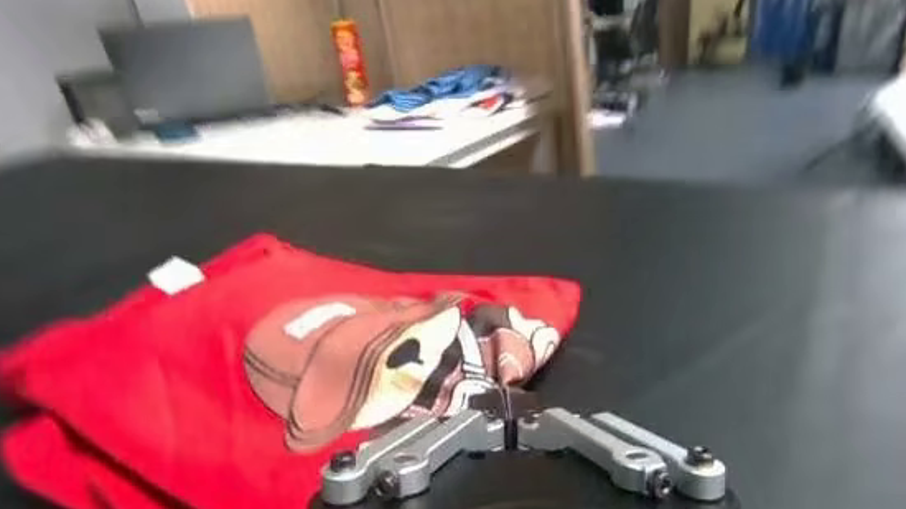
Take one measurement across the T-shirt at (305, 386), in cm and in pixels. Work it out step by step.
True span ≈ 26.4 cm
Edge pixels: (49, 499), (551, 278)
Span in pixels = √((551 − 49)² + (499 − 278)²) = 548 px
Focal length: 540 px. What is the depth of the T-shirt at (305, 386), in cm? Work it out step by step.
Distance from the camera = focal length × true span ÷ span in pixels = 540 × 26.4 ÷ 548 = 26.0 cm
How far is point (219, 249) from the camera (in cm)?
53.1
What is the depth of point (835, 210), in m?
0.414
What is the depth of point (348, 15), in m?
1.829
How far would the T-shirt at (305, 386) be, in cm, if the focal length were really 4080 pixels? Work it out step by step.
Distance from the camera = focal length × true span ÷ span in pixels = 4080 × 26.4 ÷ 548 = 196.6 cm
